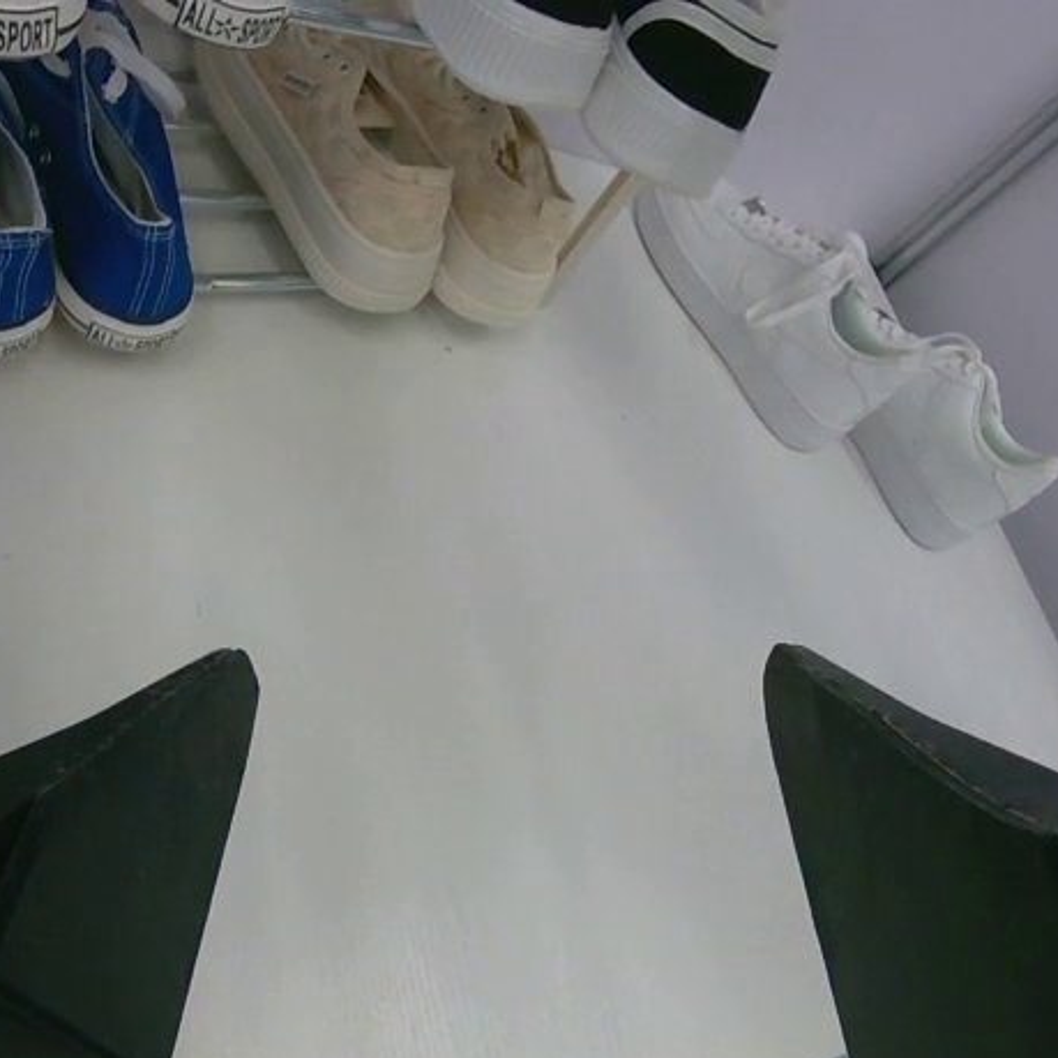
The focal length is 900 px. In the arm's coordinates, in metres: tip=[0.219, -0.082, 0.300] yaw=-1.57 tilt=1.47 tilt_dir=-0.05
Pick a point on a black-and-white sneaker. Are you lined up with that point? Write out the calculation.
Black-and-white sneaker: at (681, 86)
Going straight down, the gripper lands at: (180, 946)
Gap right in the image ≈ 0.100 m
Gap up in the image ≈ 0.320 m
Image right, in the arm's axes = (cos(yaw), sin(yaw)) = (cos(-1.57), sin(-1.57)) = (0.001, -1.000)
Image up, in the arm's axes = (-sin(yaw), cos(yaw)) = (1.000, 0.001)
Move = gap right · image right + gap up · image up = 0.100 · (0.001, -1.000) + 0.320 · (1.000, 0.001) = (0.320, -0.100) m
Target = tip + move = (0.219, -0.082) + (0.320, -0.100) = (0.539, -0.182) m
Distance to move = √(0.320² + (-0.100)²) = 0.335 m
Lined up (within 0.02 m)? 0.335 ≥ 0.02, so no
